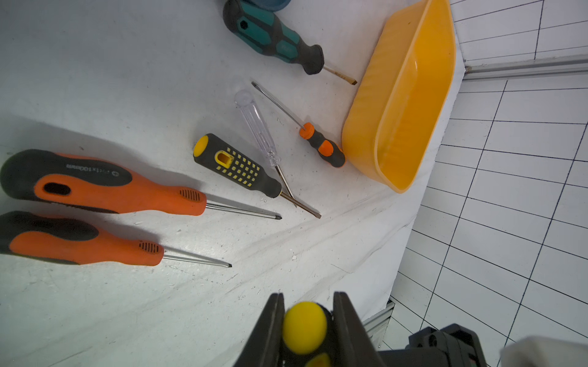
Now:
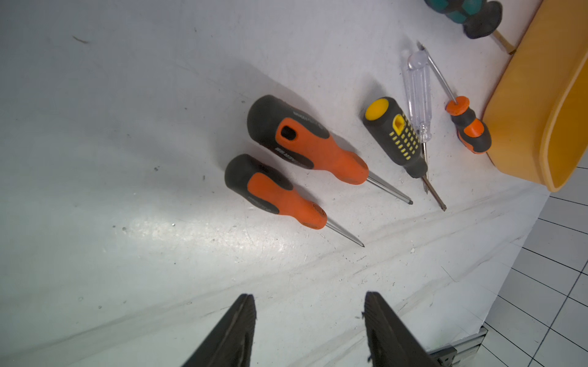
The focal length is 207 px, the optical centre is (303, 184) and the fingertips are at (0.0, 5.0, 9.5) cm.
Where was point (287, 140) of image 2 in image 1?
[58, 196]
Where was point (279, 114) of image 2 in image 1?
[40, 171]
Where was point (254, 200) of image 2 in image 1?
[33, 258]
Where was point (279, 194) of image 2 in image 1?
[69, 247]
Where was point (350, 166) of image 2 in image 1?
[175, 202]
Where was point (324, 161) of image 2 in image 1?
[129, 205]
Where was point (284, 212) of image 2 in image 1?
[87, 261]
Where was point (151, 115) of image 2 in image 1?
out of view
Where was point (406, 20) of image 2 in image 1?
[232, 59]
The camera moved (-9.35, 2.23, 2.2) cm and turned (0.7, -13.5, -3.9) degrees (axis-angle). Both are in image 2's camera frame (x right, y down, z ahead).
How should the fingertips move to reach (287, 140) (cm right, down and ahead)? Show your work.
In image 1: (58, 196)
Lens distortion: small
Corrected for the turn = (58, 196) rotated by (-0.7, 13.5, 3.9) degrees = (151, 184)
Parallax in x = 151 - 287 = -136 px
Pixels from centre = 151 - 303 = -152 px
Depth = (focal length × move right - pixels from centre × move ahead) / parallax = (207 × (-9.35) - (-152) × 2.2) / (-136) = (-1935.45 - (-334.4)) / (-136) = -1601.05 / (-136) = 11.8 cm
Right of the camera ≈ -0.9 cm
Down from the camera ≈ -2.3 cm
Offset = (right, down, depth) - fingertips = (-0.9, -2.3, 11.8) - (0.0, 5.0, 9.5) = (-0.9, -7.3, 2.3) cm
Between the fingers? no
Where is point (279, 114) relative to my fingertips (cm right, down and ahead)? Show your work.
In image 1: (40, 171)
Lens distortion: small
Corrected for the turn = (40, 171) rotated by (-0.7, 13.5, 3.9) degrees = (141, 163)
Parallax in x = 141 - 279 = -138 px
Pixels from centre = 141 - 303 = -162 px
Depth = (focal length × move right - pixels from centre × move ahead) / parallax = (207 × (-9.35) - (-162) × 2.2) / (-138) = (-1935.45 - (-356.4)) / (-138) = -1579.05 / (-138) = 11.4 cm
Right of the camera ≈ -1.4 cm
Down from the camera ≈ -3.6 cm
Offset = (right, down, depth) - fingertips = (-1.4, -3.6, 11.4) - (0.0, 5.0, 9.5) = (-1.4, -8.6, 1.9) cm
Between the fingers? no
